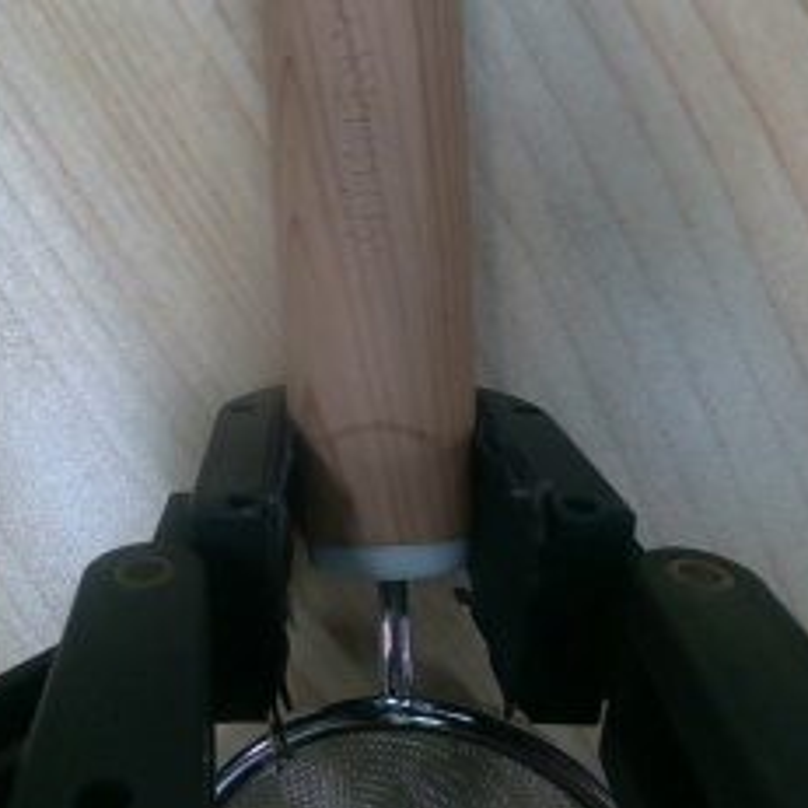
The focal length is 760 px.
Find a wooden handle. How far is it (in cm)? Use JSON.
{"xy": [372, 264], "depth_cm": 8.1}
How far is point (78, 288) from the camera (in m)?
0.107
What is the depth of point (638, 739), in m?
0.068
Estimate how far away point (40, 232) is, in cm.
10.5
